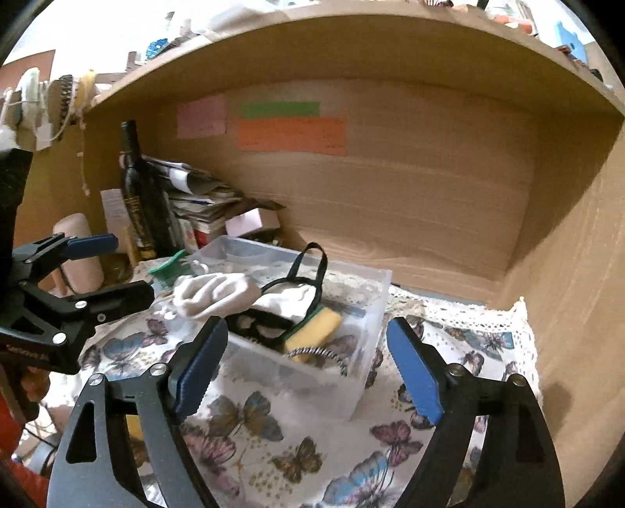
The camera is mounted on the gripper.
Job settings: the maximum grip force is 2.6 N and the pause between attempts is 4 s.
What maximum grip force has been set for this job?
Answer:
The maximum grip force is set to 2.6 N.
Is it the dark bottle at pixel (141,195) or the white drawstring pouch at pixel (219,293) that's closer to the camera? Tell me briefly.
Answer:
The white drawstring pouch, by the look of it.
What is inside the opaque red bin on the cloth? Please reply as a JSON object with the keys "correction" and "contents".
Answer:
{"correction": "The bin is clear plastic, not opaque red.", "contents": ["white fabric item", "black strap", "yellow sponge-like item"]}
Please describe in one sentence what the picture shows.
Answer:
A gripper's two black jaws with blue pads reach toward a clear plastic bin of assorted items on a patterned cloth, inside a wooden nook with a bottle and a stack of papers at the back.
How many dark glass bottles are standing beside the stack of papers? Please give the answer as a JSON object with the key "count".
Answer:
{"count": 1}
